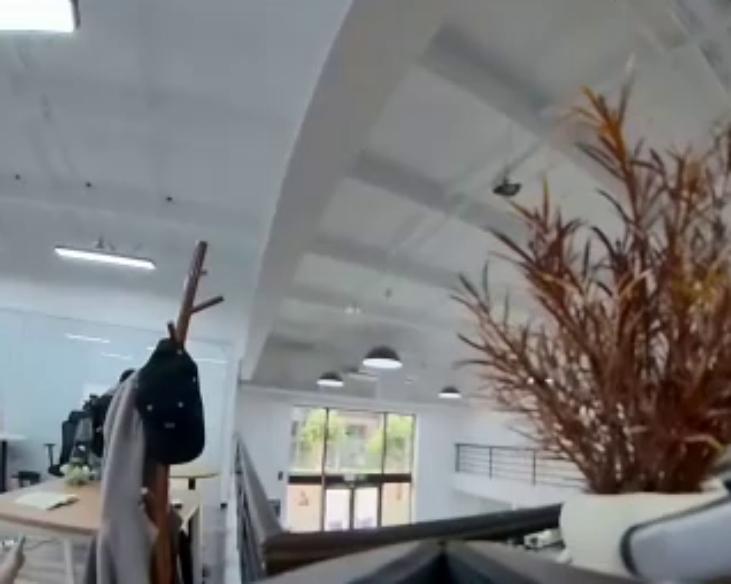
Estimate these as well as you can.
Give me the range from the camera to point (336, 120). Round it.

Somewhere near 4ft.

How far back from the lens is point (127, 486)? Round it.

The depth is 2ft.

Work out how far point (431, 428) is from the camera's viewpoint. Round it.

It's roughly 20ft from the lens.

